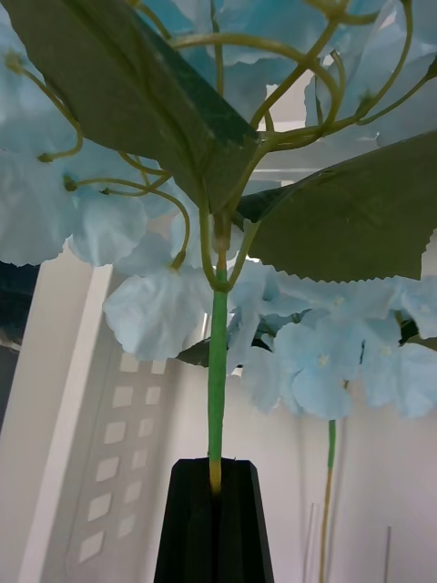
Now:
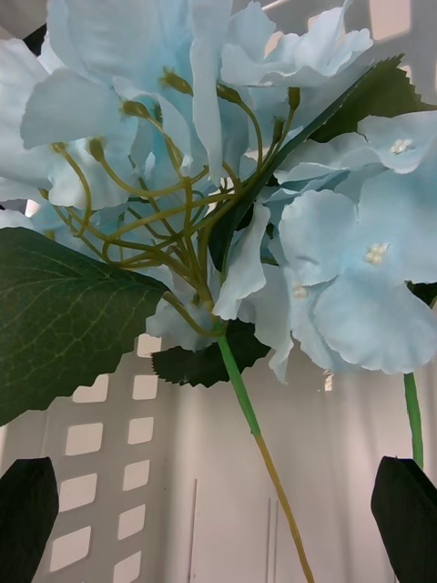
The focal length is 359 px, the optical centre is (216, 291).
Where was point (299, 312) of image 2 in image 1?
[282, 384]
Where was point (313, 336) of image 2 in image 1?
[289, 397]
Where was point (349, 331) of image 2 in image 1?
[307, 397]
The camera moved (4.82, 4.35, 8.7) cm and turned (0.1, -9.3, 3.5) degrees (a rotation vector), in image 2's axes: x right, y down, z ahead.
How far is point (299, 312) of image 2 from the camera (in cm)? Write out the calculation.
Same point in image 1: (282, 384)
Lens distortion: small
Corrected for the turn = (282, 384) rotated by (-0.1, 9.3, -3.5) degrees = (351, 383)
Disparity in y = 383 − 312 = 71 px
Pixels from centre = 383 − 291 = 92 px
Depth = (focal length × move down − pixels from centre × move ahead) ÷ disparity = (359 × 4.35 − 92 × 8.7) ÷ 71 = (1561.65 − 800.4) ÷ 71 = 761.25 ÷ 71 = 10.7 cm
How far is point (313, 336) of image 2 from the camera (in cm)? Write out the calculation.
Same point in image 1: (289, 397)
Lens distortion: small
Corrected for the turn = (289, 397) rotated by (-0.1, 9.3, -3.5) degrees = (359, 396)
Disparity in y = 396 − 336 = 60 px
Pixels from centre = 396 − 291 = 105 px
Depth = (focal length × move down − pixels from centre × move ahead) ÷ disparity = (359 × 4.35 − 105 × 8.7) ÷ 60 = (1561.65 − 913.5) ÷ 60 = 648.15 ÷ 60 = 10.8 cm
